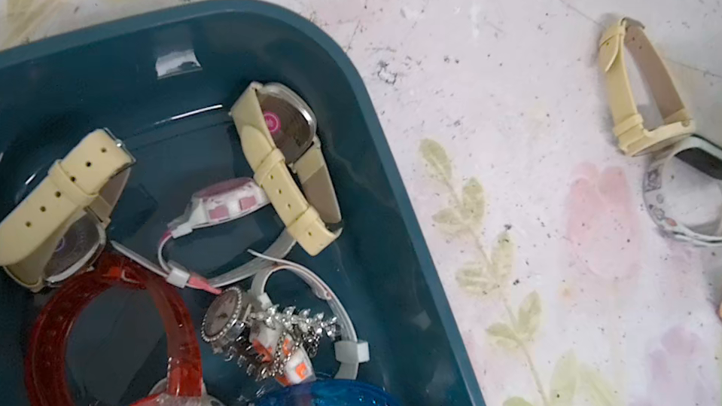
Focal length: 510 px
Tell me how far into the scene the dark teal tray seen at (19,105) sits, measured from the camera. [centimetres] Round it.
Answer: 19
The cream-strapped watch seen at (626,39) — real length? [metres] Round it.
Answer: 0.07
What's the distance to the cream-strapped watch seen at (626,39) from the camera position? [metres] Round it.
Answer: 0.32
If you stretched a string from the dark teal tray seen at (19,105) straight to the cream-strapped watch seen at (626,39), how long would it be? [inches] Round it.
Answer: 13
